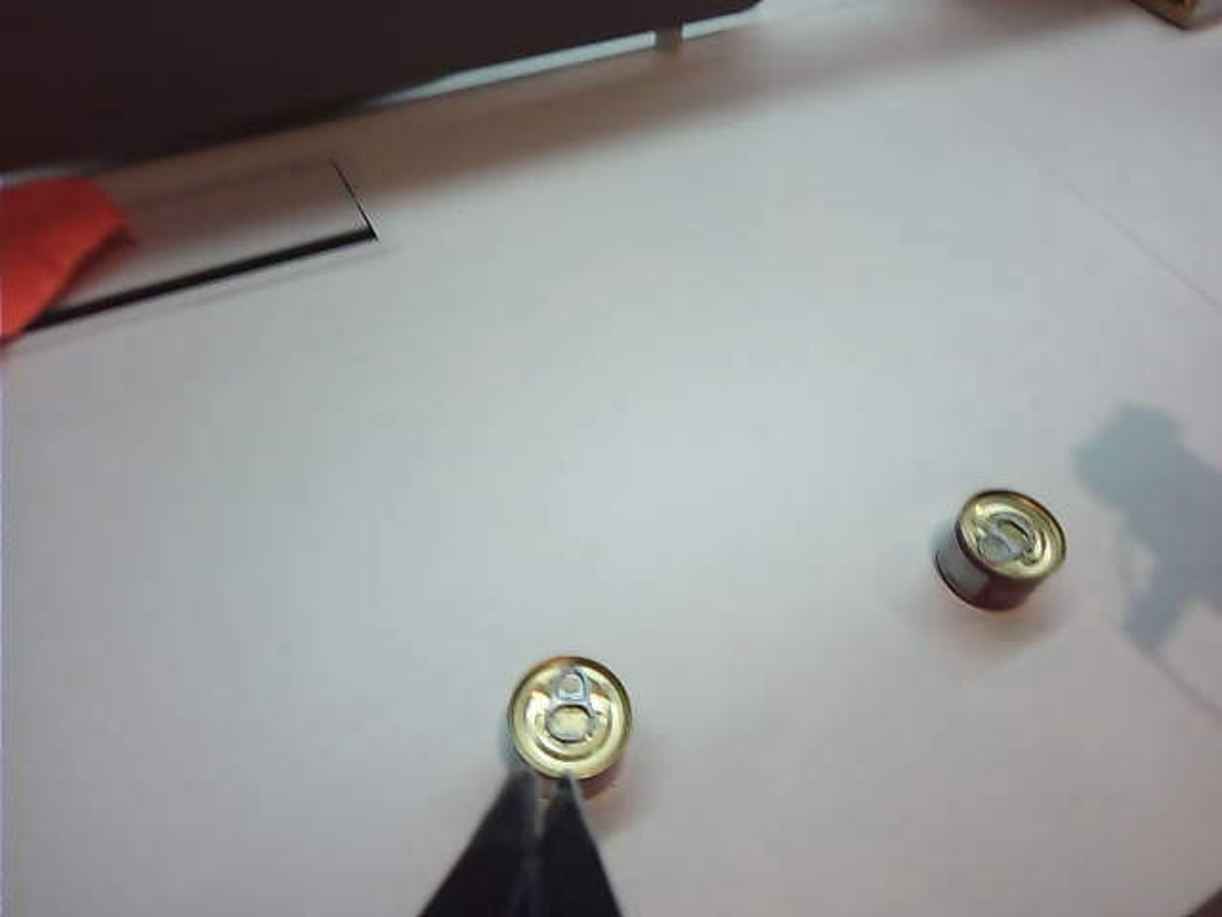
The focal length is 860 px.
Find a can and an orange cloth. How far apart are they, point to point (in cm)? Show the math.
Can: at (1003, 545), depth ≈ 44.8 cm
Orange cloth: at (58, 220), depth ≈ 55.6 cm
Offset across the image ≈ 59.1 cm
Depth offset = 55.6 - 44.8 = 10.8 cm
Distance = √(offset across the image² + depth offset²) = √(59.1² + 10.8²) = 60.1 cm
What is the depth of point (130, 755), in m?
0.39
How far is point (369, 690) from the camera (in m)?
0.42
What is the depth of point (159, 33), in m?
0.55
